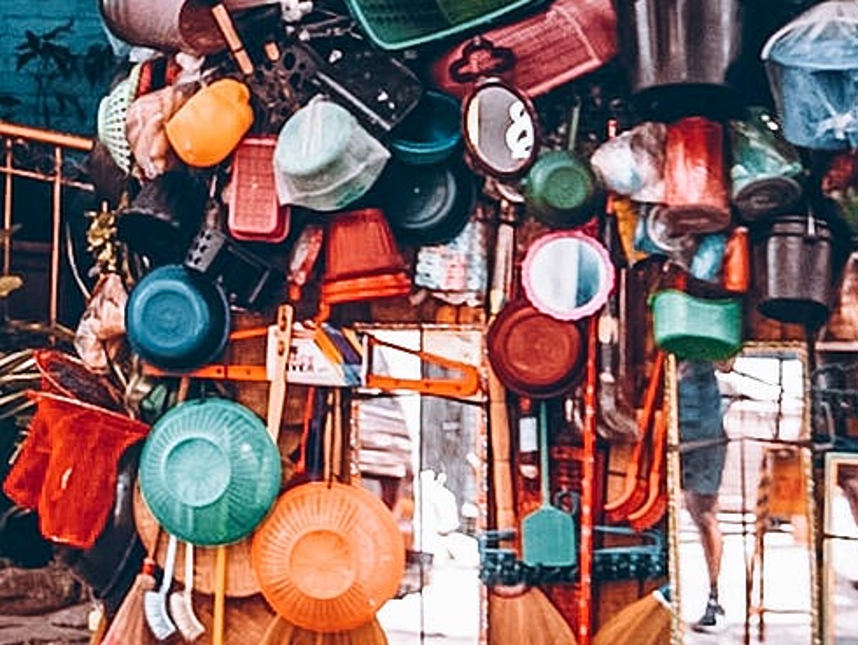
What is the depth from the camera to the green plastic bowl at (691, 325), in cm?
721.5
